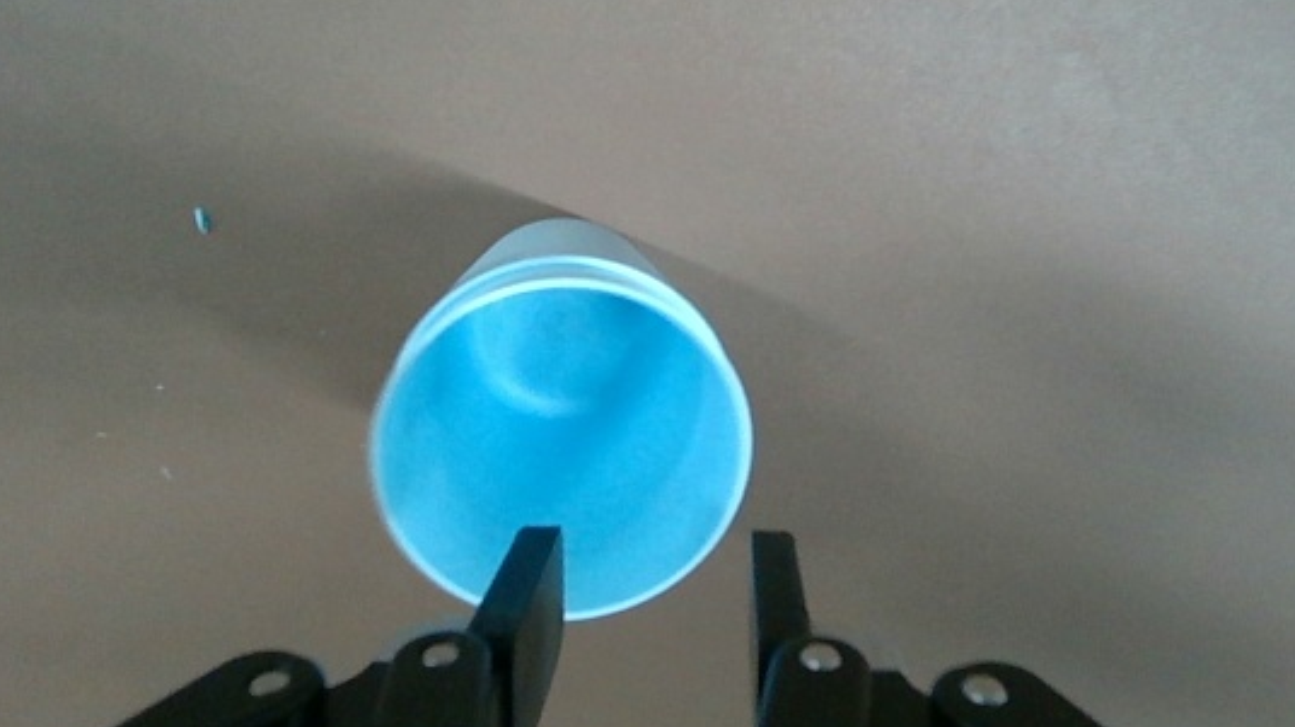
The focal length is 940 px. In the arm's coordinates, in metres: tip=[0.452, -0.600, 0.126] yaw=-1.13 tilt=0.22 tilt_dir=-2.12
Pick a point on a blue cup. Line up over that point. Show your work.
Blue cup: at (564, 397)
Spot straight below the gripper: (630, 371)
Offset right in the picture ≈ -0.020 m
Offset up in the picture ≈ -0.010 m
Picture right, in the arm's axes = (cos(yaw), sin(yaw)) = (cos(-1.13), sin(-1.13)) = (0.427, -0.904)
Picture up, in the arm's axes = (-sin(yaw), cos(yaw)) = (0.904, 0.427)
Move = offset right × picture right + offset up × picture up = -0.020 × (0.427, -0.904) + (-0.010) × (0.904, 0.427) = (-0.018, 0.014) m
Goal = tip + move = (0.452, -0.600) + (-0.018, 0.014) = (0.434, -0.586) m
Length of the move = √((-0.018)² + 0.014²) = 0.023 m
Lined up before moving (within 0.02 m)? 0.023 ≥ 0.02, so no
